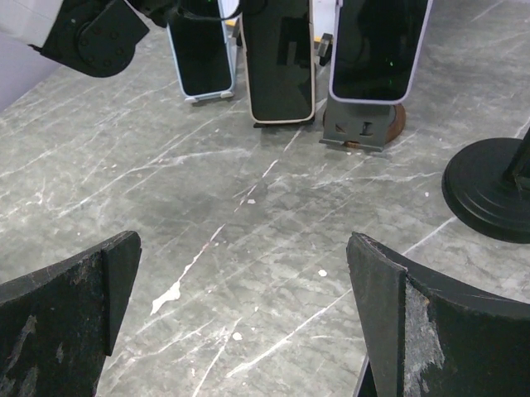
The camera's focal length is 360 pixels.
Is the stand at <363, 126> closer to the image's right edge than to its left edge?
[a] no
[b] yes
b
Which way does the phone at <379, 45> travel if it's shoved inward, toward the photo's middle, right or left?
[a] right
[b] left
b
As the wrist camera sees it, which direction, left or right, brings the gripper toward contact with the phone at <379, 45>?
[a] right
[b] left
a
